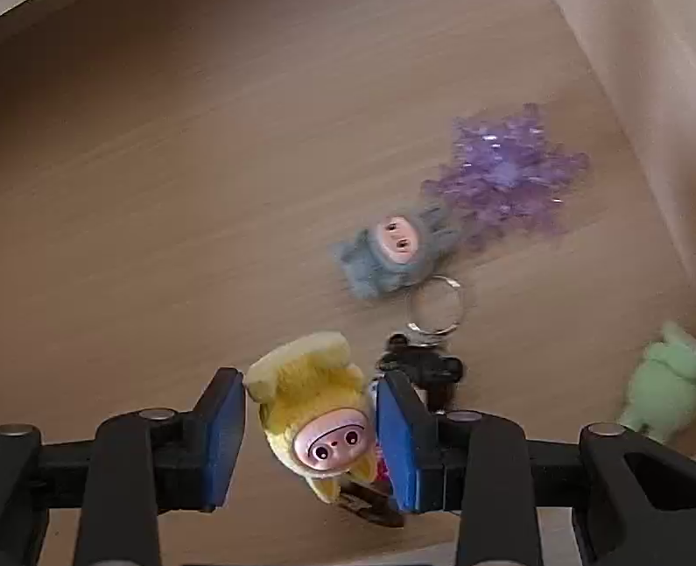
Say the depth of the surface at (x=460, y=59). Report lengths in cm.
29.9
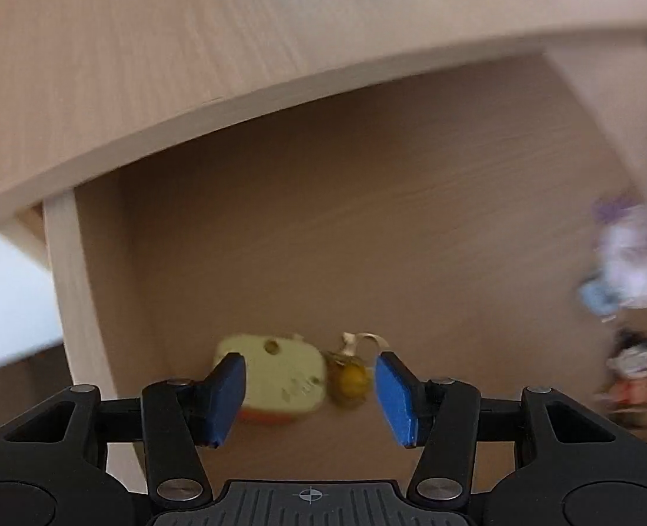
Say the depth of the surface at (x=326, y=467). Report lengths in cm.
20.6
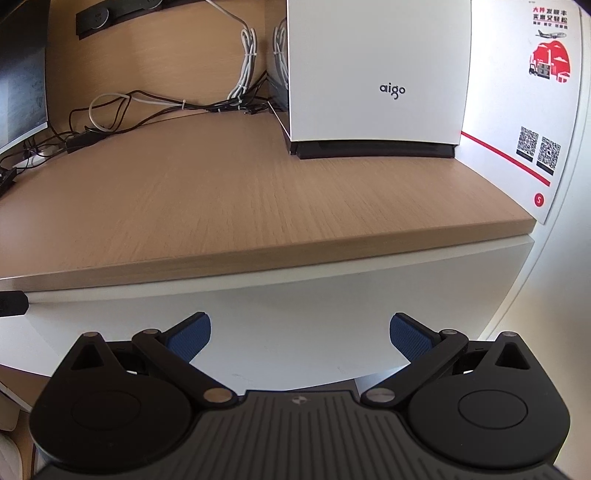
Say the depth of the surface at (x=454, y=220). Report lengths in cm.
17.0
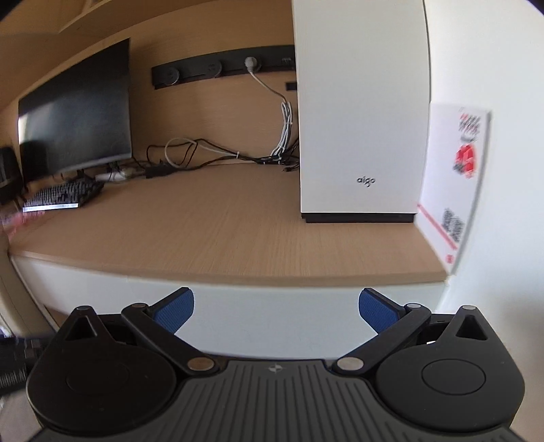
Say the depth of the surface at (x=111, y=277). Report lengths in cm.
32.9
